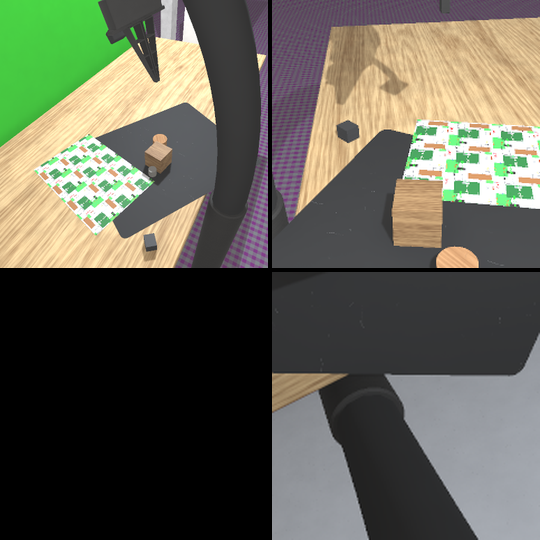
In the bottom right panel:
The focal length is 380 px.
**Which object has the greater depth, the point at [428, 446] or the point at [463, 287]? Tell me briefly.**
The point at [428, 446], I'd say.

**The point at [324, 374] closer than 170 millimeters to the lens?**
no

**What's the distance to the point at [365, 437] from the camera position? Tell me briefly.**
Roughly 366 millimeters.

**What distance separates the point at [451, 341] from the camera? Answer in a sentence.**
The point at [451, 341] sits about 450 millimeters away.

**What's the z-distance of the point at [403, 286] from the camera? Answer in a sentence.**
That's 396 millimeters.

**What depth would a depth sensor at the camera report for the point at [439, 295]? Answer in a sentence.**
It's about 416 millimeters away.

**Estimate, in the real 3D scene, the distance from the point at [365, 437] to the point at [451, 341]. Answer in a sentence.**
My estimate is 157 millimeters.

